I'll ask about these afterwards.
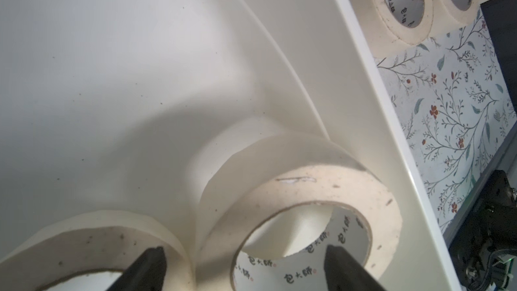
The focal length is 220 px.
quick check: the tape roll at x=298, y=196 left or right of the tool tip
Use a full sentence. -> With respect to the fingers, the tape roll at x=298, y=196 is located on the right.
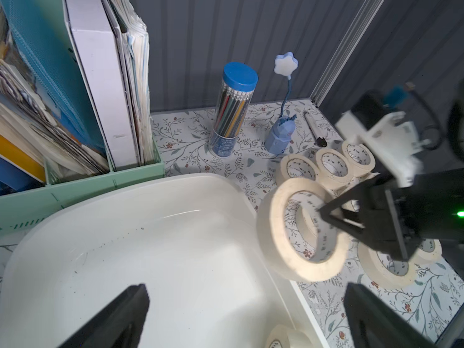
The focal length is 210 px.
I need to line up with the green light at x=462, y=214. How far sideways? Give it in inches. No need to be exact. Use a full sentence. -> Seen from the wrist camera, the green light at x=462, y=214 is offset from the fingertips by 7 in right.
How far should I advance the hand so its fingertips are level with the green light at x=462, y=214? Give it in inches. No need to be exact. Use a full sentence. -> Along the tool axis, the green light at x=462, y=214 sits beyond the tool tip by 3 in.
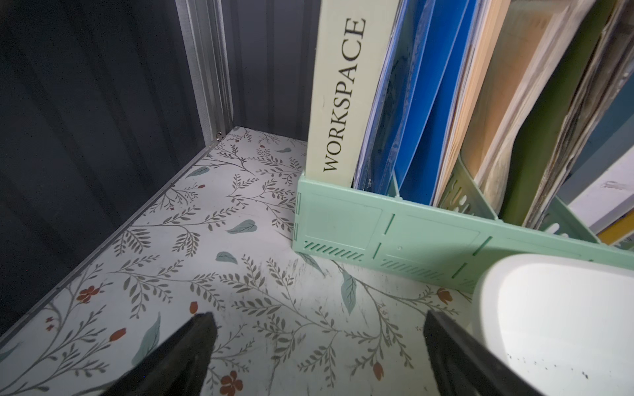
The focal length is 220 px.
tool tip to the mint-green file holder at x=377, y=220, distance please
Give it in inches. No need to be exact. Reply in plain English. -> Distance from the fingertips to the mint-green file holder at x=377, y=220: 4 in.
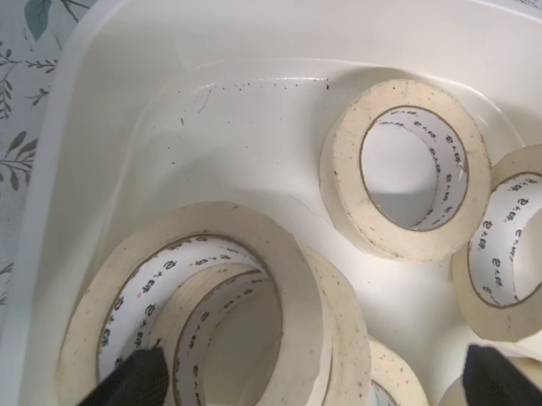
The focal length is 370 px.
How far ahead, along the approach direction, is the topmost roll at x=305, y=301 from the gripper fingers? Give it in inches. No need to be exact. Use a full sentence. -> The topmost roll at x=305, y=301 lies ahead of the gripper tips, along the gripper axis, by 2 in.
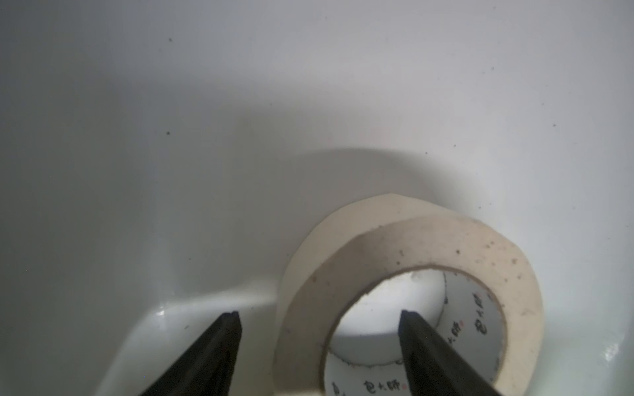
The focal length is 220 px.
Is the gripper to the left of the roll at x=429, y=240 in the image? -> yes
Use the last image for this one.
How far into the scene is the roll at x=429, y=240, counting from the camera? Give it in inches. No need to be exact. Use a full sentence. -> The z-distance from the camera to the roll at x=429, y=240 is 3 in.
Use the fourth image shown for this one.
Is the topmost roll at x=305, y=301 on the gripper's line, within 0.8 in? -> no
